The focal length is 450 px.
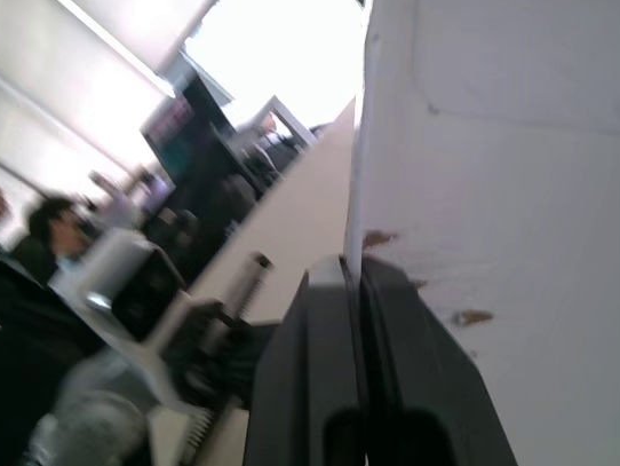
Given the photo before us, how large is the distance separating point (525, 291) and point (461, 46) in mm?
64

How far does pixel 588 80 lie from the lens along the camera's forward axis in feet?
0.388

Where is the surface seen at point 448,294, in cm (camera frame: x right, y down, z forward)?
(3.4, 1.5, 10.9)

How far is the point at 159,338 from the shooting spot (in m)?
0.244

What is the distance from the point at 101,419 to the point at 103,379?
0.026m

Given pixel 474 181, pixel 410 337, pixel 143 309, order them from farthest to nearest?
pixel 143 309 → pixel 474 181 → pixel 410 337

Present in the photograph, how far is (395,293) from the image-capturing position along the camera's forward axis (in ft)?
0.248

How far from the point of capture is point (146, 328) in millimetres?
235

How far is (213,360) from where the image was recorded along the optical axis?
24.2 cm

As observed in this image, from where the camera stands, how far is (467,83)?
4.46 inches

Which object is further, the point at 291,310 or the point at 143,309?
the point at 143,309

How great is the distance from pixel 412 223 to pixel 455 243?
0.012 metres

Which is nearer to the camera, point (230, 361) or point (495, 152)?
point (495, 152)

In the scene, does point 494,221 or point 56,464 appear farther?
point 56,464

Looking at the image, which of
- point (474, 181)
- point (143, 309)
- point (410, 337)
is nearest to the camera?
point (410, 337)

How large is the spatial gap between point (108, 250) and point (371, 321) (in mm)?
195

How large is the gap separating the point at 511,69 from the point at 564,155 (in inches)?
1.03

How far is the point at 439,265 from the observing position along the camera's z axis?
109 mm

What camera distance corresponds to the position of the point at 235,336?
0.244 metres

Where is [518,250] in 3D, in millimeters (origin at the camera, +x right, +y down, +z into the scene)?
(52, 4, 113)

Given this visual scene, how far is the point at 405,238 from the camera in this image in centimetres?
10.8

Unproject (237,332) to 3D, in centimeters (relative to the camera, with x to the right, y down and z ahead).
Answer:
(-3.9, 5.4, 24.5)

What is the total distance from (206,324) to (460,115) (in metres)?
0.182
